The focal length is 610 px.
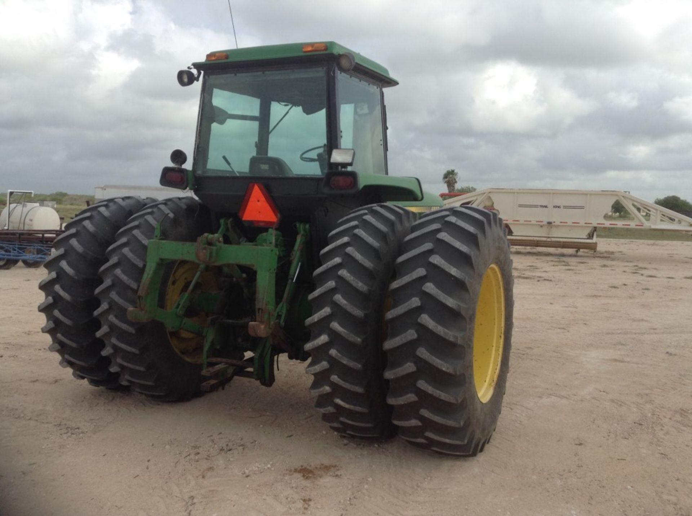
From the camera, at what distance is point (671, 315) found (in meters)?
9.59

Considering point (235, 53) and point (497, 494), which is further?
point (235, 53)

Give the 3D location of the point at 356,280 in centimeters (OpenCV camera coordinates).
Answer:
(6, 13, 354)

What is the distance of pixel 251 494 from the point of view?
3.40 metres

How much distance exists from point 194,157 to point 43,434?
2.30 m

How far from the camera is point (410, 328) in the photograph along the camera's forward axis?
3449mm

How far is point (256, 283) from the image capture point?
13.6 ft

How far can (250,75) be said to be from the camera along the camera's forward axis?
472cm

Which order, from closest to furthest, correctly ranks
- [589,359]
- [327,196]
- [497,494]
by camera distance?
[497,494] < [327,196] < [589,359]

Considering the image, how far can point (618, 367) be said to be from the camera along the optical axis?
6359mm

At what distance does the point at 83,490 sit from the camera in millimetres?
3412

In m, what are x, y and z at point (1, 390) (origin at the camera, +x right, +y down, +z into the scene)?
(-2.90, 1.11, 5.12)

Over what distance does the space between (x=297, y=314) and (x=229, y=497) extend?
1.46m

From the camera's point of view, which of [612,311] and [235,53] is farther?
[612,311]

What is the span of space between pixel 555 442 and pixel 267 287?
2.29m

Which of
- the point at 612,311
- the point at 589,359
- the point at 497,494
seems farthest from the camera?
the point at 612,311

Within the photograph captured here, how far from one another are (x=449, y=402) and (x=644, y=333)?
581cm

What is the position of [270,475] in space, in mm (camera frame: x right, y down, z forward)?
(-453, 1306, 3650)

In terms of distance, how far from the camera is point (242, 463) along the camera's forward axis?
381 cm

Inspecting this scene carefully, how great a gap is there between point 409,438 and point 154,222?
2444mm

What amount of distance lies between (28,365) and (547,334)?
6152 millimetres

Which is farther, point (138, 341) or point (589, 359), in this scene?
point (589, 359)

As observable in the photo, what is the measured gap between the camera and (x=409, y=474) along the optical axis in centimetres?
368
